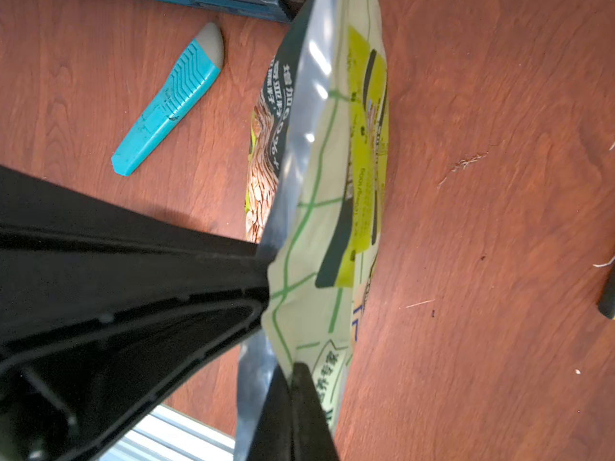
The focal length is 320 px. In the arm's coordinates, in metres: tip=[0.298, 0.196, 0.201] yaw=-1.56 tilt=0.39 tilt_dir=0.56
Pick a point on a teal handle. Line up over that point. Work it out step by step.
Teal handle: at (193, 75)
Where the gripper would land: (344, 232)
Gap right in the image: about -0.128 m
Gap up in the image: about 0.123 m
Image right, in the arm's axes = (cos(yaw), sin(yaw)) = (cos(-1.56), sin(-1.56)) = (0.011, -1.000)
Image up, in the arm's axes = (-sin(yaw), cos(yaw)) = (1.000, 0.011)
Move = gap right * image right + gap up * image up = -0.128 * (0.011, -1.000) + 0.123 * (1.000, 0.011) = (0.122, 0.129) m
Goal = tip + move = (0.298, 0.196) + (0.122, 0.129) = (0.420, 0.325) m
Distance to move = sqrt(0.122^2 + 0.129^2) = 0.178 m
Lined up before moving (within 0.02 m)? 0.178 >= 0.02, so no
